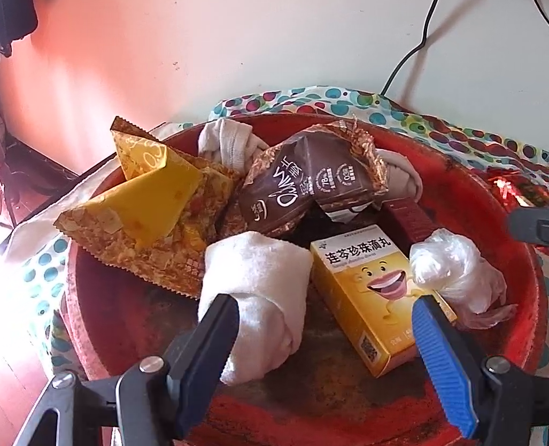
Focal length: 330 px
* **point [163, 402] distance from lens:** 0.068 metres
* **less depth (point [214, 251] vs point [491, 243]):** point [214, 251]
* **more remote of point [512, 70] and point [89, 28]:** point [89, 28]
